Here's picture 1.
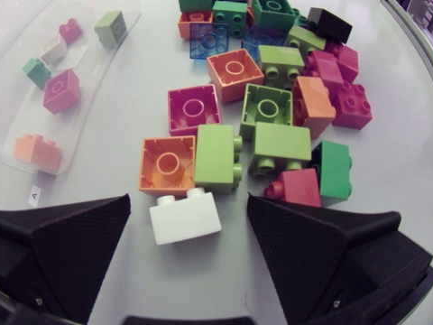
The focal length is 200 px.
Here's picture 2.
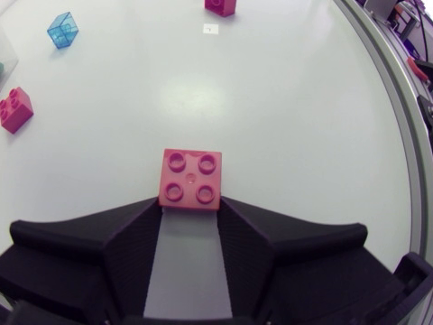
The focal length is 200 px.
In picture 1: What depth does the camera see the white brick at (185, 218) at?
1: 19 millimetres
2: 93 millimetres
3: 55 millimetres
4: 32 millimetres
2
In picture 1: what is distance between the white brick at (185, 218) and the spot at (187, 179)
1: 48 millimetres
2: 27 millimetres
2
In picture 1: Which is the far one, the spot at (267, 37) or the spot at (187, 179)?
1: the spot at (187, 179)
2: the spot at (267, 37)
2
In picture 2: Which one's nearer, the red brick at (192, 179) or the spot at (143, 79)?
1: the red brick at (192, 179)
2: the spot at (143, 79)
1
